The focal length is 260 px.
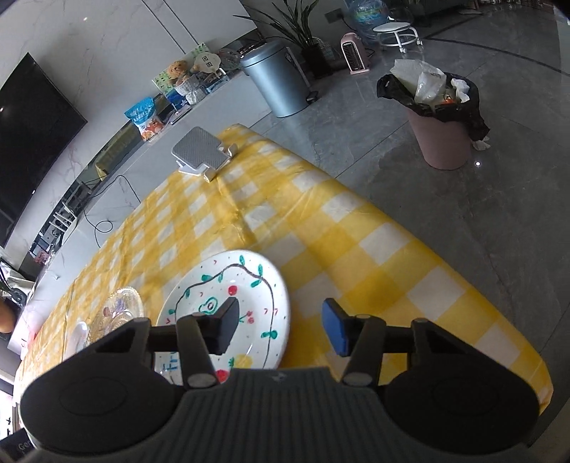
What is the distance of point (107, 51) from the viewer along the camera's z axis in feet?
3.340

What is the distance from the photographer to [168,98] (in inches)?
53.48

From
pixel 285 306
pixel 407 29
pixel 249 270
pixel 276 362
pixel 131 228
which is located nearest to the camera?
pixel 276 362

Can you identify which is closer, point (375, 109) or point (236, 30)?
point (375, 109)

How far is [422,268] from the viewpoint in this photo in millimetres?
160

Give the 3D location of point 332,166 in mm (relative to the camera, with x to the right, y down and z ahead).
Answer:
(186, -264, 923)

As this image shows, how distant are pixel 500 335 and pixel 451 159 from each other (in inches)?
26.89

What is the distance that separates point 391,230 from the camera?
0.619 feet

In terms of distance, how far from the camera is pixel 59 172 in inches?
49.59

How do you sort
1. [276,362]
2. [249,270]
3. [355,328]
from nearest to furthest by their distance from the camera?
[355,328], [276,362], [249,270]

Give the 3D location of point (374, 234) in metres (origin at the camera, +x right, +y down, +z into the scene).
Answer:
(0.071, -0.004, 0.193)

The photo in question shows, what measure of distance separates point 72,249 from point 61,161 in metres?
0.579

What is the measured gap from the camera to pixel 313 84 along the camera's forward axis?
57.62 inches

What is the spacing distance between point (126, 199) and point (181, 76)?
78.8 centimetres

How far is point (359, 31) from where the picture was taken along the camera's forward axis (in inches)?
57.87

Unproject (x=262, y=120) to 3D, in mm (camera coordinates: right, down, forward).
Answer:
(-109, -703, 1464)

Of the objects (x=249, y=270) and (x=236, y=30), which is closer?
(x=249, y=270)

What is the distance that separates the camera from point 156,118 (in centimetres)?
136.6

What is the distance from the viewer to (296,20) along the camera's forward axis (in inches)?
47.14

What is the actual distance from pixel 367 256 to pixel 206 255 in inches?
6.73

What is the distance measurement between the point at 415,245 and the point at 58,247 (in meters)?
1.940

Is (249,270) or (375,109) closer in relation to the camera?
(249,270)

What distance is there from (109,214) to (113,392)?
65.18 inches
